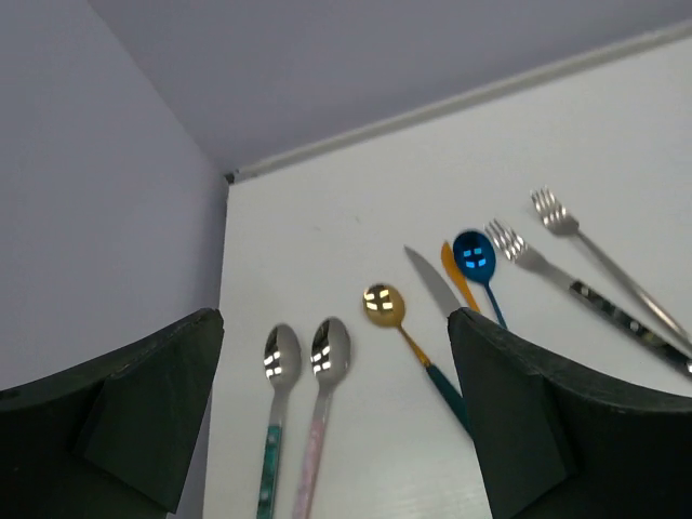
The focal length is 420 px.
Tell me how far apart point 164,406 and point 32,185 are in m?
0.316

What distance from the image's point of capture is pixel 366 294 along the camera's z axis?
16.91 inches

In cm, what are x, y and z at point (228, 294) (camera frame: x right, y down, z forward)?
(-14.4, 3.5, 50.6)

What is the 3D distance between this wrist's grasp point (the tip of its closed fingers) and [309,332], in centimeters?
30.2

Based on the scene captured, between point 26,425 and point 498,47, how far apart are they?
618 millimetres

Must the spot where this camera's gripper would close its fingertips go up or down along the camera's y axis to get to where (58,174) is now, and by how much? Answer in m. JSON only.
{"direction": "up", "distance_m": 0.094}

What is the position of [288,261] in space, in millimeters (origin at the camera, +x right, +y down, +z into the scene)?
(-73, -5, 509)

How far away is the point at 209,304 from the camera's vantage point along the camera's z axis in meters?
0.531

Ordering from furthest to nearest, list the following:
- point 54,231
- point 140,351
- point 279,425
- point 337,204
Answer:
point 337,204 > point 279,425 > point 54,231 > point 140,351

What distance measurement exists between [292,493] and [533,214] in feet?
1.167

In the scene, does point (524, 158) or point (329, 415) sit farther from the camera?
point (524, 158)

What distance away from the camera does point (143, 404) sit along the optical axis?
0.095 m

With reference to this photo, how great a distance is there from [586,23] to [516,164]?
223 millimetres

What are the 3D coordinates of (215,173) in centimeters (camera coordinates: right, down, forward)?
(-20.4, -14.1, 64.6)

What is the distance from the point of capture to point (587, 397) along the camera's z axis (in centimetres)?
6.8

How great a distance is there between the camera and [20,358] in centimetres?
28.6

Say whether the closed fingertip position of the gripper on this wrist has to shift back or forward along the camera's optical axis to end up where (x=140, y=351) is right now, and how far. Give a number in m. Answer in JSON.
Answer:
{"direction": "back", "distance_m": 0.050}

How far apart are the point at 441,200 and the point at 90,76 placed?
39.2 centimetres

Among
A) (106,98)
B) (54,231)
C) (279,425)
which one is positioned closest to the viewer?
(54,231)

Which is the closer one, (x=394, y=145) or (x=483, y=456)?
(x=483, y=456)

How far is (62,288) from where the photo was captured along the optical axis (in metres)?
0.332

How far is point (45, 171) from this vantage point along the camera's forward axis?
34.4 centimetres

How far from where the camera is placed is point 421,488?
0.334 metres

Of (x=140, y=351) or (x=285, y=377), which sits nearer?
(x=140, y=351)

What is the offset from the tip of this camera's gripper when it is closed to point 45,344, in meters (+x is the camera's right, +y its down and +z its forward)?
(-0.217, 0.042, 0.158)

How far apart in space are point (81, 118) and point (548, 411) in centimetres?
46.5

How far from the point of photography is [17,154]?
32.2cm
